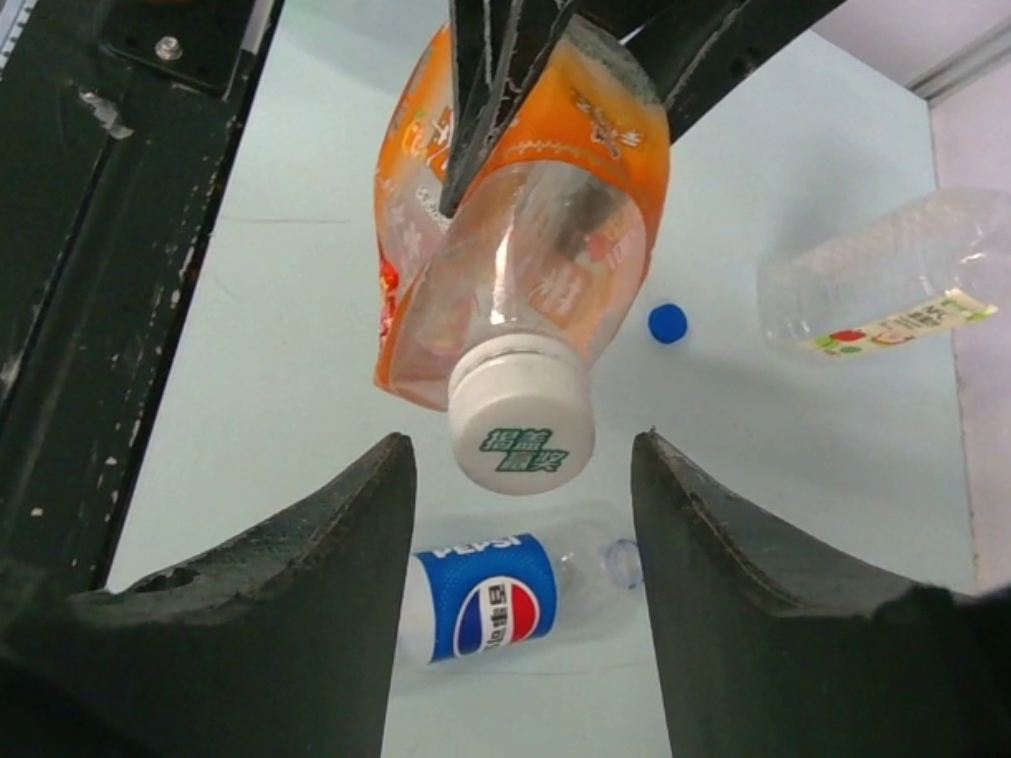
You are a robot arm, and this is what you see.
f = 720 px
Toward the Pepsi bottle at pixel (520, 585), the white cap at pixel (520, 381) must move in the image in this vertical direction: down.
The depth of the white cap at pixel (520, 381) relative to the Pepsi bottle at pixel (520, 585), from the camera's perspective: closer.
